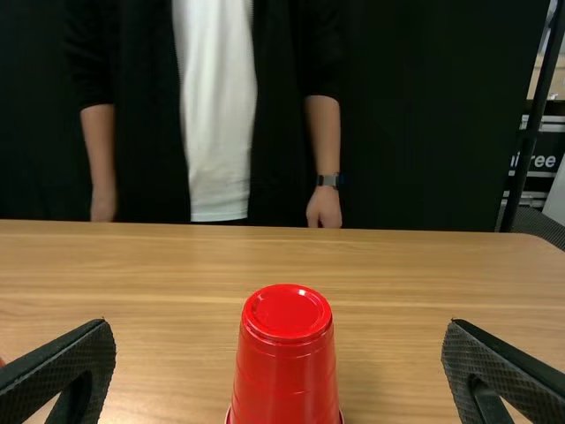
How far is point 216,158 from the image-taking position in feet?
2.148

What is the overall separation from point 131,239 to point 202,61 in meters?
0.334

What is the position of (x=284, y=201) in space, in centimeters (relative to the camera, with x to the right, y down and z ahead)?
(1.6, -2.4, 70.4)

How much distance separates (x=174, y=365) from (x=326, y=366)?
177 mm

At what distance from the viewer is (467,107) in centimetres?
81.8

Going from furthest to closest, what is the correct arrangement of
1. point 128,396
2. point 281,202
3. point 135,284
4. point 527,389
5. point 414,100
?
point 414,100 > point 281,202 > point 135,284 > point 128,396 > point 527,389

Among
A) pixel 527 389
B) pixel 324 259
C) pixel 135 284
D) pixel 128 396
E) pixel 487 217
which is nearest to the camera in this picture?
pixel 527 389

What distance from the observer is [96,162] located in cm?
72.0

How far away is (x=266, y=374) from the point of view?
220mm

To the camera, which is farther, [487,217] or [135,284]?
[487,217]

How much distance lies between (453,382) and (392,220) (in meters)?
0.886

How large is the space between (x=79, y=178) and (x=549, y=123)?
1.448 meters

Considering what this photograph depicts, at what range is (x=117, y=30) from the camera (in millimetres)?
616

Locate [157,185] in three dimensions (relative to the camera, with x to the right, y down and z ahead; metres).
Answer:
(-0.237, -0.057, 0.681)

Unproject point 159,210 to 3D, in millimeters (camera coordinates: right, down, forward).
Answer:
(-241, -6, 702)

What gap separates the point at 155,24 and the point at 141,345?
1.694 feet

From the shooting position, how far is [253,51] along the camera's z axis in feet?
1.990

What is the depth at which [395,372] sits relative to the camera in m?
0.330

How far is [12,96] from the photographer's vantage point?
76.4cm

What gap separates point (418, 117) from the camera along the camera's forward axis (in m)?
0.825

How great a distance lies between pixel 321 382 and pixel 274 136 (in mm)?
499

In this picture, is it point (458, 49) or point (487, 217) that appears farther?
point (487, 217)

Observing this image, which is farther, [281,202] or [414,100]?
[414,100]
